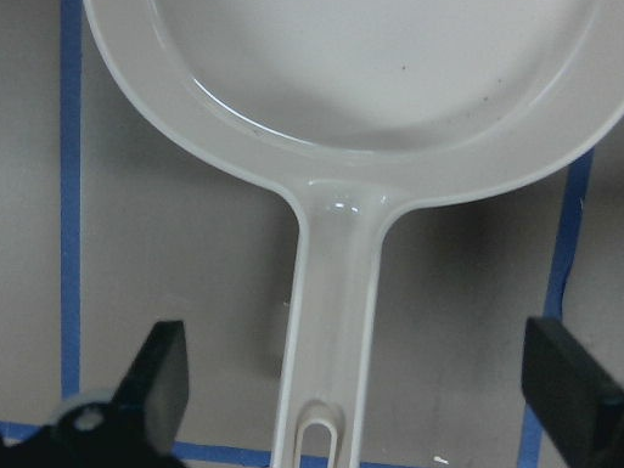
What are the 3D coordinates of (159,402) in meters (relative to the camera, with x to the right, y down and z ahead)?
(-0.031, 0.034, 0.115)

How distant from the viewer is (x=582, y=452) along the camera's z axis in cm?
11.5

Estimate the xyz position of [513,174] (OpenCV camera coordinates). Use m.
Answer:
(0.081, -0.024, 0.225)

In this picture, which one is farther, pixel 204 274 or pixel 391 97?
pixel 204 274

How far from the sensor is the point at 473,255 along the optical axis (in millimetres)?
269

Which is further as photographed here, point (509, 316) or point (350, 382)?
point (509, 316)

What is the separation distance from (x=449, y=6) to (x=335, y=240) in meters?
0.113

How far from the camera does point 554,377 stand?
12.9cm

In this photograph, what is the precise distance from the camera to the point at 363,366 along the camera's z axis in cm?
22.2

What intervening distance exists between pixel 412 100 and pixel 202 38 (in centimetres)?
9.7

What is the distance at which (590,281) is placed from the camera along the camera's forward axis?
0.269 m

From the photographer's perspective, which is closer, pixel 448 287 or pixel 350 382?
pixel 350 382

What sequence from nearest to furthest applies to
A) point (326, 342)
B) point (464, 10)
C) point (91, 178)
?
1. point (326, 342)
2. point (464, 10)
3. point (91, 178)

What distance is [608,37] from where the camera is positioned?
0.227 meters

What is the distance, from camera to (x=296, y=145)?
253mm

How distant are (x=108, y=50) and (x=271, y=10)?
7.1 cm

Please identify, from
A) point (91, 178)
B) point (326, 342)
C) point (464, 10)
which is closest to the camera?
point (326, 342)

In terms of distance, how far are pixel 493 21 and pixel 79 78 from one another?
19.1cm

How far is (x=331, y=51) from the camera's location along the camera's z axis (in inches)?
9.63

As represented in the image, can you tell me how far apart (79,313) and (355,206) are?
5.94 inches

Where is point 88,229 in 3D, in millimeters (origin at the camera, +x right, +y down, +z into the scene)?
(-109, -2, 274)

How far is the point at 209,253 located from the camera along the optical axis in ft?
0.895
